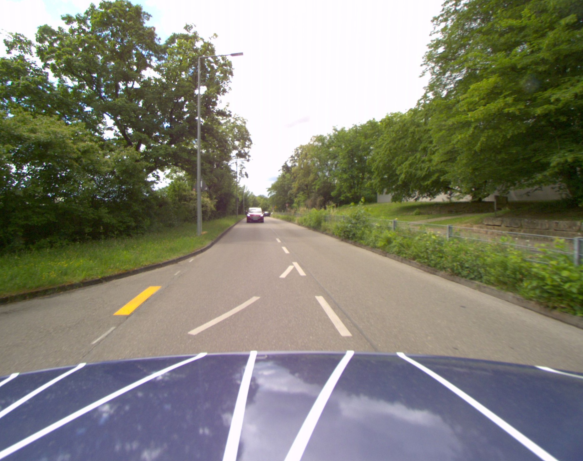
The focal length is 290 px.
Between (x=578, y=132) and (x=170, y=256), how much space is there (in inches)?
637

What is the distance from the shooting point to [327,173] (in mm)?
51097

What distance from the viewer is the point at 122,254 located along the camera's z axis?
8.22m

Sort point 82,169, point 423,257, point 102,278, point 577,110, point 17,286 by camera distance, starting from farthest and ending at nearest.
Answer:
1. point 577,110
2. point 82,169
3. point 423,257
4. point 102,278
5. point 17,286

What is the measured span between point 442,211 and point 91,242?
26.3 meters

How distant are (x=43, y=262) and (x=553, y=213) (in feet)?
58.6

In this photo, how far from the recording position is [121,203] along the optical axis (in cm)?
1146

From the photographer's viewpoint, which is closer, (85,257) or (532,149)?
(85,257)

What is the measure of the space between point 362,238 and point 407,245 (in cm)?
265

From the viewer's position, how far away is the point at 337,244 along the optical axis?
1289 cm

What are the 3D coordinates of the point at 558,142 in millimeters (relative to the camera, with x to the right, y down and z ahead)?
(9021, -3073, 10968)

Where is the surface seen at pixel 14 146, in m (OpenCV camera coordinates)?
(-7.19, -2.15, 6.38)

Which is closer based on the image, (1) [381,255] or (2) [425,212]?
(1) [381,255]

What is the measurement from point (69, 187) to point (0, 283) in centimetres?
406

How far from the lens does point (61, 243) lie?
8.64 meters

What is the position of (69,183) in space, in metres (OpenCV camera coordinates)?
(-6.95, -1.46, 7.99)

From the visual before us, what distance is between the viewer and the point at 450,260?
20.2ft

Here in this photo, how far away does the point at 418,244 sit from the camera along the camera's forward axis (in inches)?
317

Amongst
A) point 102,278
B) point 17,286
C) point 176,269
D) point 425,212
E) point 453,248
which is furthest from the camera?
point 425,212

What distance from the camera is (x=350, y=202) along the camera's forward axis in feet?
181

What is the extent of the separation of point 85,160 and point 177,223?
9.29m

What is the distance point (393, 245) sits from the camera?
8875 mm

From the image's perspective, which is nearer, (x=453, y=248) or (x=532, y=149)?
(x=453, y=248)
